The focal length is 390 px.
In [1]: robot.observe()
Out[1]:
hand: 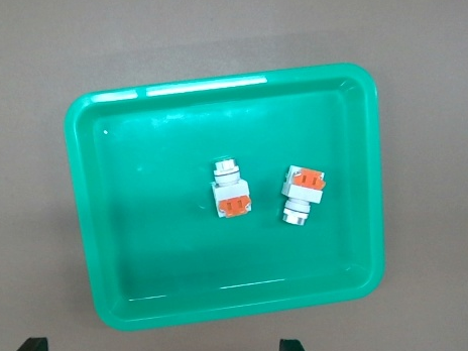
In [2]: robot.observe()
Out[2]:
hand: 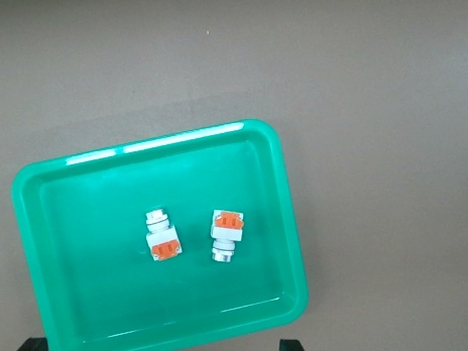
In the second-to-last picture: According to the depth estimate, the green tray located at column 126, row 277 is 0.456 m from the camera.
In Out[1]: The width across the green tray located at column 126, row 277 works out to 0.329 m.
